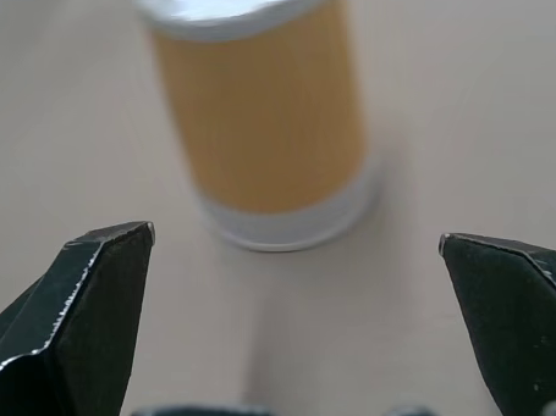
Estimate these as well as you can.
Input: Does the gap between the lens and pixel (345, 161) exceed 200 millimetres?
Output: no
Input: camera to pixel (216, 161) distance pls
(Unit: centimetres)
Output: roughly 13.8 centimetres
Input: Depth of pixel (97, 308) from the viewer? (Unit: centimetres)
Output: roughly 6.8 centimetres
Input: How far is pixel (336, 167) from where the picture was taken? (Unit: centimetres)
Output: roughly 14.8 centimetres
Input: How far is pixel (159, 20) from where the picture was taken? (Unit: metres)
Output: roughly 0.119 metres
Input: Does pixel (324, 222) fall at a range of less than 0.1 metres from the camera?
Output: no
